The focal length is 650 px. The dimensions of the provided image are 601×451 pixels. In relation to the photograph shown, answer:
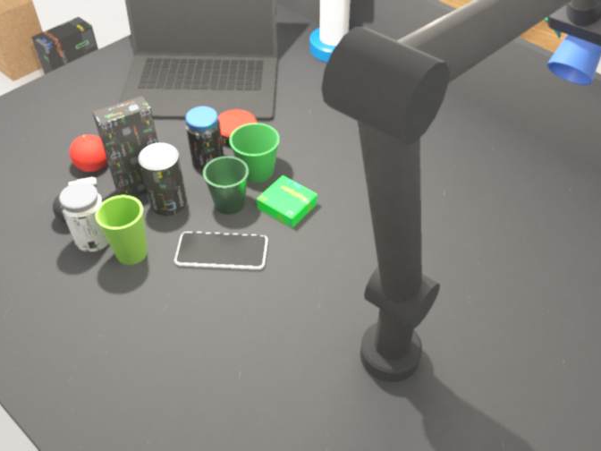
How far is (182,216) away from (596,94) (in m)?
0.792

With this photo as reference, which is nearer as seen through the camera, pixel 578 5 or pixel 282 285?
pixel 578 5

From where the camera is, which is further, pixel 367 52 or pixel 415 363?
pixel 415 363

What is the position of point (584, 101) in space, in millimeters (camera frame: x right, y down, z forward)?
(537, -234, 1204)

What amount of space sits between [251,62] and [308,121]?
9.07 inches

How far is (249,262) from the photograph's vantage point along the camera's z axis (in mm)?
1102

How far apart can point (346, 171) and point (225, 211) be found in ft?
0.826

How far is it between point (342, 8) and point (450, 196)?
1.666 feet

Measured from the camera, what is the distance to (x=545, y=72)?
1230 millimetres

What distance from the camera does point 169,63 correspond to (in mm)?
1479

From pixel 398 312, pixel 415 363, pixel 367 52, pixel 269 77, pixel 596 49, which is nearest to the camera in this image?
pixel 367 52

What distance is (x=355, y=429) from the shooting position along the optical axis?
91.3cm

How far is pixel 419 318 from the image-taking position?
2.797 feet

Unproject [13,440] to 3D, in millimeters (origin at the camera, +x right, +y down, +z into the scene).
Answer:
(-788, 592, 1834)

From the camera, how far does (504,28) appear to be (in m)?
0.600

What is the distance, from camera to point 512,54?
1.262 metres

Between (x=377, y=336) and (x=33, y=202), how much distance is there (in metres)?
0.687

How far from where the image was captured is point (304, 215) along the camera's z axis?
118.1cm

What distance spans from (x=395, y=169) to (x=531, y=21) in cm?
22.9

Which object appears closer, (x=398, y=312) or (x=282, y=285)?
(x=398, y=312)

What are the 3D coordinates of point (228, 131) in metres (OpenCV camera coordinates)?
(-0.141, -0.184, 1.286)

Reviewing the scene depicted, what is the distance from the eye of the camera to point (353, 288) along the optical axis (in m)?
1.075

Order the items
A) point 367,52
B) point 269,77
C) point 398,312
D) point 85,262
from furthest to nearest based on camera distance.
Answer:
1. point 269,77
2. point 85,262
3. point 398,312
4. point 367,52
